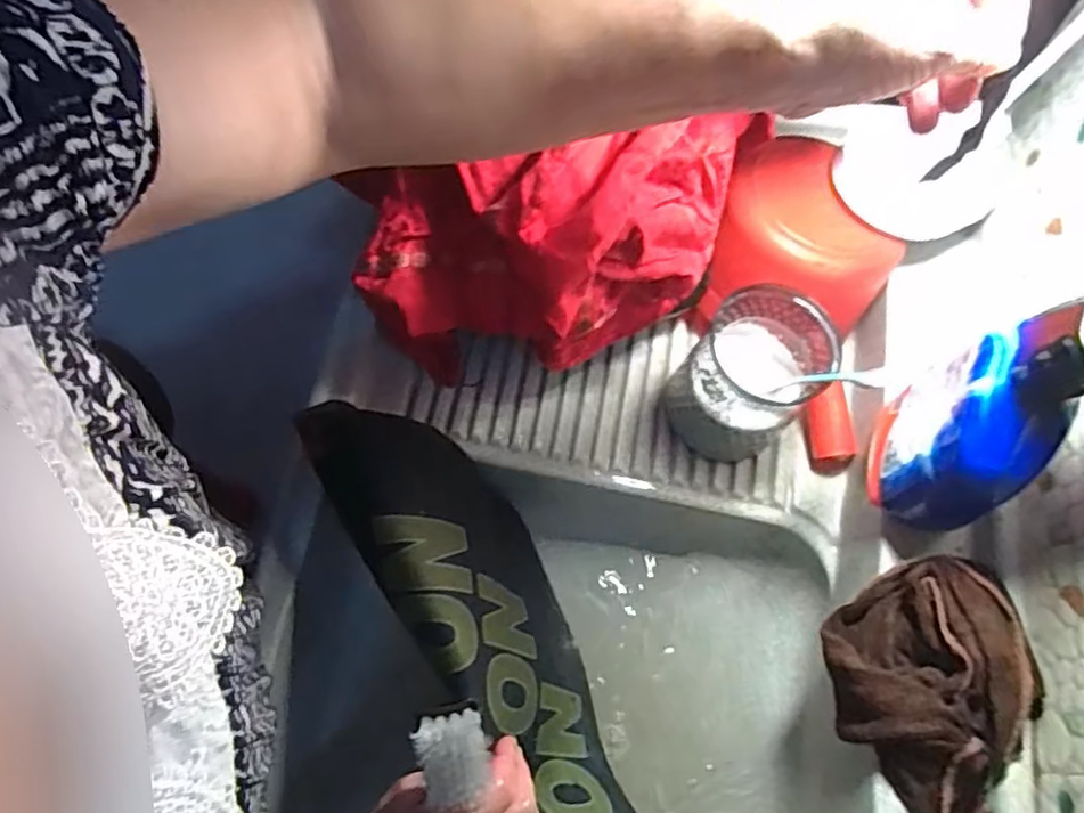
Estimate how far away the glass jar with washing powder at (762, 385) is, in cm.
59.6
